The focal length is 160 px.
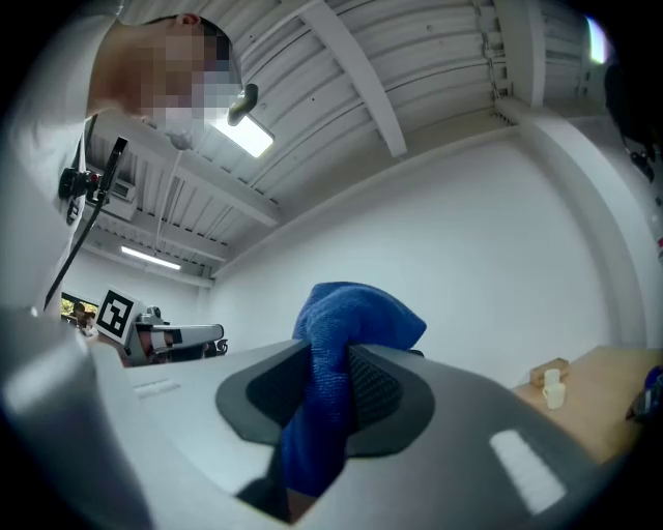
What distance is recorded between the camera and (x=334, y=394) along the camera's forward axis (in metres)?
0.082

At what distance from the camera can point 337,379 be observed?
8.7 centimetres

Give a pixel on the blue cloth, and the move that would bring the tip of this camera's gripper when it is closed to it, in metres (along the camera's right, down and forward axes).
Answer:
[338, 357], offset (0.011, 0.010, -0.012)

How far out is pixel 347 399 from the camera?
0.275ft

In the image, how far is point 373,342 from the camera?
106 millimetres

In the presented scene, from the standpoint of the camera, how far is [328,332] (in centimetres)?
9.9

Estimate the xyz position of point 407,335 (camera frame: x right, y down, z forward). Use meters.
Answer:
(0.061, 0.059, 0.113)

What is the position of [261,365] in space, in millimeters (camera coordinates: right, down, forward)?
(-33, 48, 62)

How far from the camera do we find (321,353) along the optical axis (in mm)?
95

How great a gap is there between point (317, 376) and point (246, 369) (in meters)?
0.051

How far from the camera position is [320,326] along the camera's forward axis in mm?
101

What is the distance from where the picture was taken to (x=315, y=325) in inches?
4.05
